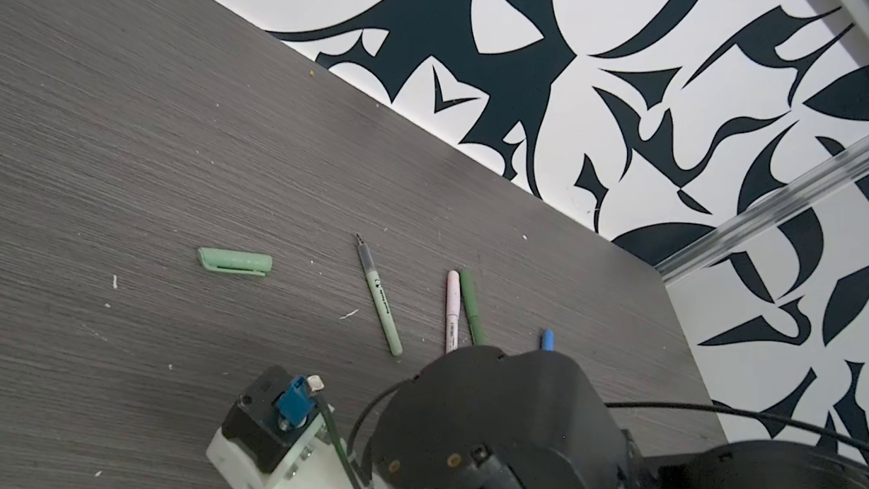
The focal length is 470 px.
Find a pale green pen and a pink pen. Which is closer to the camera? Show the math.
Pale green pen: at (366, 257), depth ~ 46.8 cm
Pink pen: at (451, 282), depth ~ 52.3 cm
Comparison: 46.8 < 52.3
Closer to the camera: pale green pen
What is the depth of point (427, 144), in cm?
66.0
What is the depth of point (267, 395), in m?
0.213
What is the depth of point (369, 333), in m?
0.434
